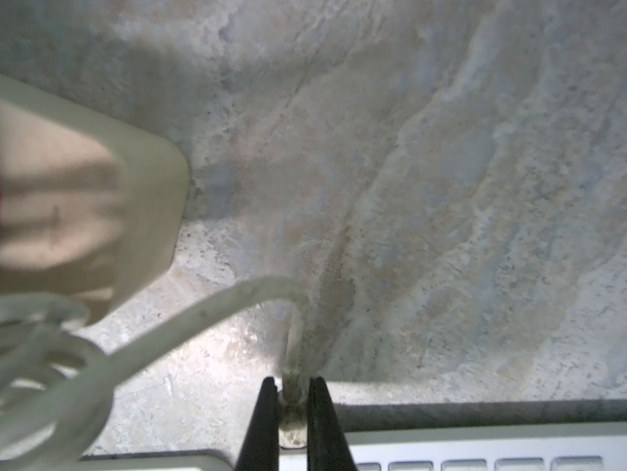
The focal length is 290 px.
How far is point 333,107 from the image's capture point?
0.276ft

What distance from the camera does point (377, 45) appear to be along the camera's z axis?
8.0 cm

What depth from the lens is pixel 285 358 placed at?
10.2 cm

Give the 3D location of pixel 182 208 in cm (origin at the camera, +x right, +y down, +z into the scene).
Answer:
(-4.1, -0.8, 8.8)

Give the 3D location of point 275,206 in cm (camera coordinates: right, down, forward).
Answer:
(-1.2, -0.9, 9.0)

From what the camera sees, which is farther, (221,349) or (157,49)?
(221,349)

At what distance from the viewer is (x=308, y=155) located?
0.286 ft

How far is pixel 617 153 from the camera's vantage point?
0.087 metres

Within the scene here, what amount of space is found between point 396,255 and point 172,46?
0.089 metres

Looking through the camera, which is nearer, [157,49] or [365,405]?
[157,49]

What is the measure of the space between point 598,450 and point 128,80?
18.6 cm

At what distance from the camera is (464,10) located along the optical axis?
79 millimetres

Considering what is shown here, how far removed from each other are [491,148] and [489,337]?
0.056 m

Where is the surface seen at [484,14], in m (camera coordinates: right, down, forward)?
(0.044, -0.054, 0.079)

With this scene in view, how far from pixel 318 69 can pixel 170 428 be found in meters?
0.131

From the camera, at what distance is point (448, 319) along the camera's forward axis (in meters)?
0.099

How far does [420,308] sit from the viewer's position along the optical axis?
98 mm

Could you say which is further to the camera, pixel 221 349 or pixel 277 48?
pixel 221 349

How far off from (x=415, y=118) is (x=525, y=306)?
6.5 cm

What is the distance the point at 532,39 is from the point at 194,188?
0.102m

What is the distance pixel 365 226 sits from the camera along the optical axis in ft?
0.301
